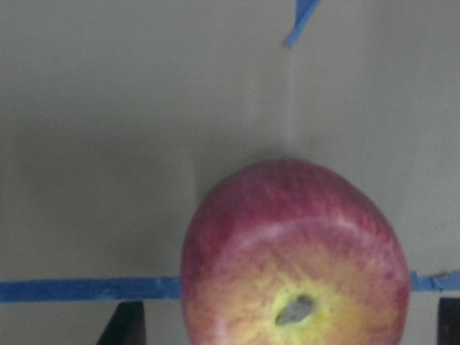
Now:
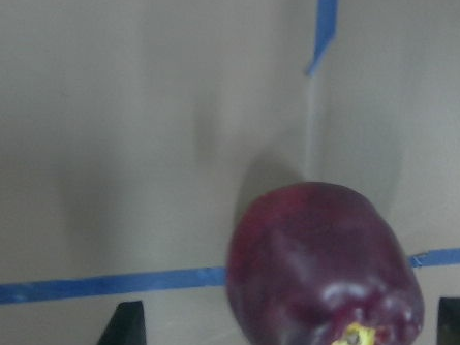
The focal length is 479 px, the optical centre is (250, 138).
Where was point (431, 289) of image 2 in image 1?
out of view
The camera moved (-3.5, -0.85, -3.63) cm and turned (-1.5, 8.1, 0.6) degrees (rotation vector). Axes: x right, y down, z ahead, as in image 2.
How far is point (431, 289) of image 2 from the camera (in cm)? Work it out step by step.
Match in image 1: out of view, so can't triangulate
Depth ≈ 24.8 cm
